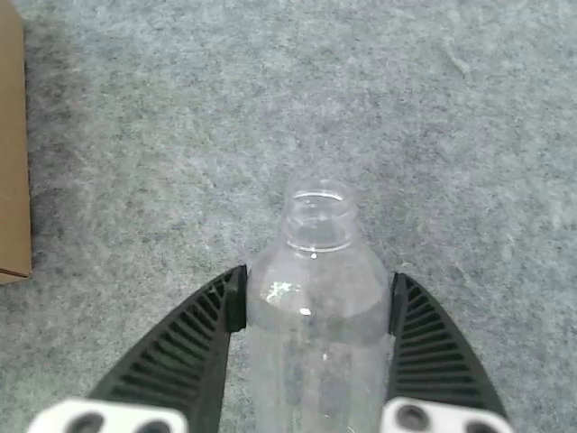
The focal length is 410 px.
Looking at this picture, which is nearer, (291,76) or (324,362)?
(324,362)

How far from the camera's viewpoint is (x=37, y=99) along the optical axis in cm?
22.5

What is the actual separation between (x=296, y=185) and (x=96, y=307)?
0.112 meters

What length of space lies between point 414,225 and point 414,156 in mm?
40

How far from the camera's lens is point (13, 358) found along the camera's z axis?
0.180m

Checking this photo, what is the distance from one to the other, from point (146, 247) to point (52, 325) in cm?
5.3

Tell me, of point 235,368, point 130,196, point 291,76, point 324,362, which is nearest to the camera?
point 324,362

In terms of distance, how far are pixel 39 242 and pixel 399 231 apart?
17.7 centimetres

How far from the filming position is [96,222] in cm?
20.2

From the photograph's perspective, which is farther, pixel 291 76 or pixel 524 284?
pixel 291 76

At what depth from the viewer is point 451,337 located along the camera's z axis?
0.101 m

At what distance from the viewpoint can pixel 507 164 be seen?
22.2 cm

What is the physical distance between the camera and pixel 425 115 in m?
0.231

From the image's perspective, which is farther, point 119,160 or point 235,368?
point 119,160

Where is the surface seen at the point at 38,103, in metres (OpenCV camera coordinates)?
(-0.142, -0.063, 0.224)

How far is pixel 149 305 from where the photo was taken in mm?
189

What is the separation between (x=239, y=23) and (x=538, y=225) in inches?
8.08

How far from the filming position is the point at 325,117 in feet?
0.747

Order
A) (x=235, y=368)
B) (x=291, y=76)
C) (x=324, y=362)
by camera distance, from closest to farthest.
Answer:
(x=324, y=362) < (x=235, y=368) < (x=291, y=76)

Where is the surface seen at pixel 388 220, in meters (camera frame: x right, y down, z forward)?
(0.046, 0.002, 0.207)

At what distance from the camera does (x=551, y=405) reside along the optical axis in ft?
0.591

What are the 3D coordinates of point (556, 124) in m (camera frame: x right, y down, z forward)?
(0.148, -0.053, 0.232)

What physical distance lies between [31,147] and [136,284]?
0.096 m
